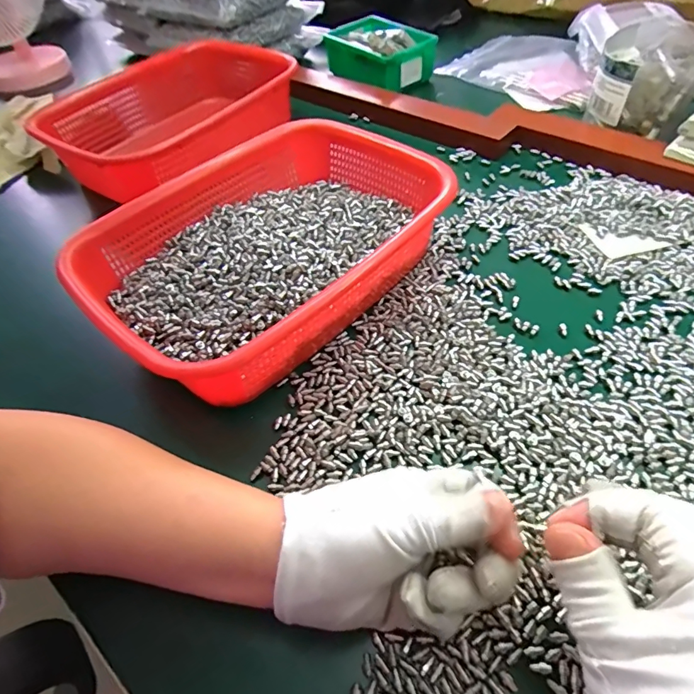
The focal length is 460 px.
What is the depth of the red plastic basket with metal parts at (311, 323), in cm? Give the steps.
Opposite edges: (129, 356), (409, 146)
True size: about 29.0 cm
Apparent size = sqrt((409 - 129)^2 + (356 - 146)^2) = 350 px
Depth = focal length * true size / apparent size = 460 * 29.0 / 350 = 38.1 cm
